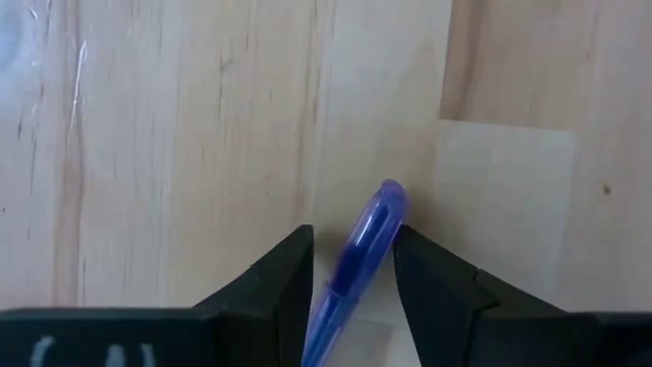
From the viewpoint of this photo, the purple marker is 0.095 m away.
